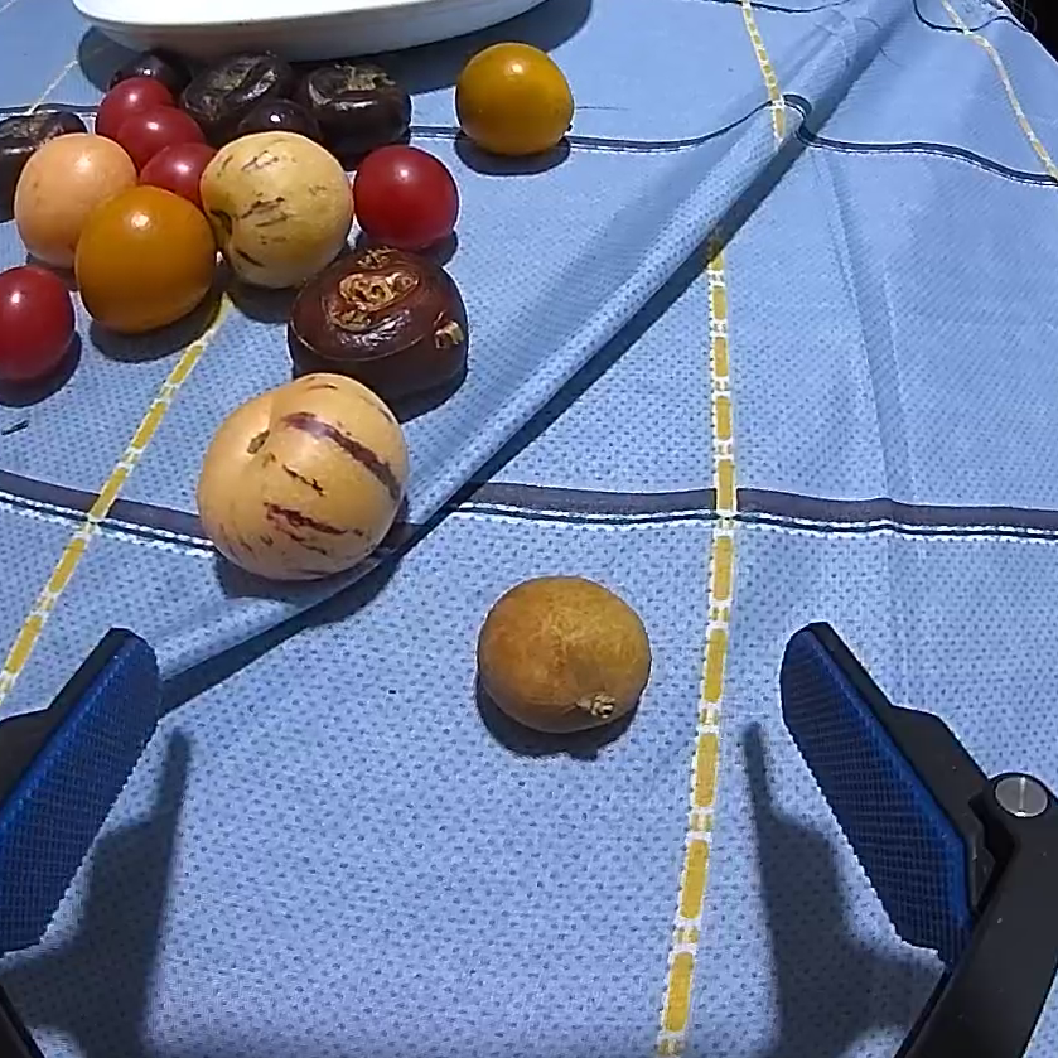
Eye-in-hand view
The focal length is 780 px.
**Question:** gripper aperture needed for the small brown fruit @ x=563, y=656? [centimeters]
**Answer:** 2.9 cm

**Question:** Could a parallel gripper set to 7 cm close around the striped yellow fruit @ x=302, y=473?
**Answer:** yes

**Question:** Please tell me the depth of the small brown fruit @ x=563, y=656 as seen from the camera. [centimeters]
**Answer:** 11.7 cm

